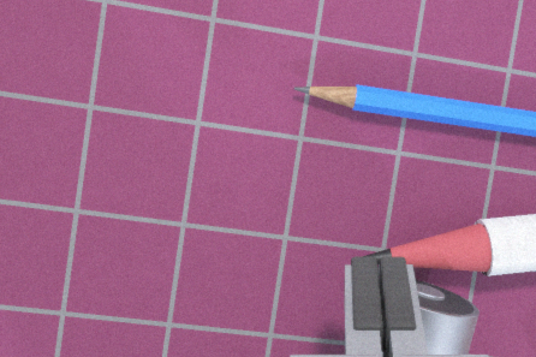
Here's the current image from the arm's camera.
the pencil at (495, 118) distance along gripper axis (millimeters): 53
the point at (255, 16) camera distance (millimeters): 181
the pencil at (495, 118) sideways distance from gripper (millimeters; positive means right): 40
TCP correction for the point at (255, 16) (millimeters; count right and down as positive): -36, -49
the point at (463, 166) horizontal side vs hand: right
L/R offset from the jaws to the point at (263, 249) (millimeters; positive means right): -34
